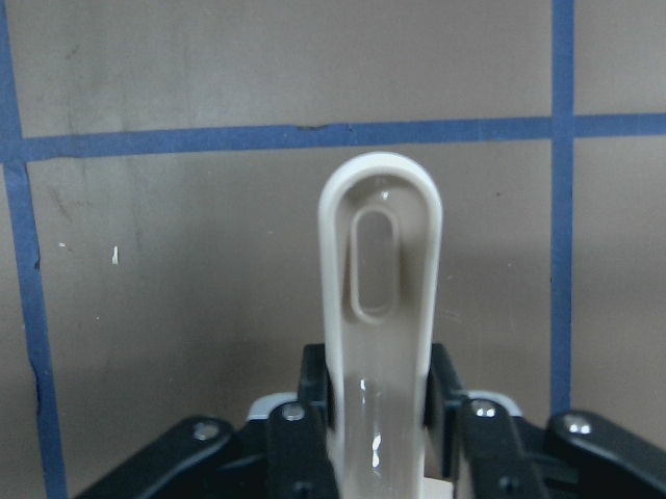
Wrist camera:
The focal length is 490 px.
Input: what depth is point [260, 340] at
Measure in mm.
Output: Approx. 221 mm
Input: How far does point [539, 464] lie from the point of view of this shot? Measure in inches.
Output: Approx. 3.2 in
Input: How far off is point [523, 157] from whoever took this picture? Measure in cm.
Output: Approx. 21.5 cm
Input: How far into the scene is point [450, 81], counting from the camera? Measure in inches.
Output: Approx. 8.3 in
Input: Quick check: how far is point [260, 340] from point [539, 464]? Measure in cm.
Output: Approx. 15.6 cm
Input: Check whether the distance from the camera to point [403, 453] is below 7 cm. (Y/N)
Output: N
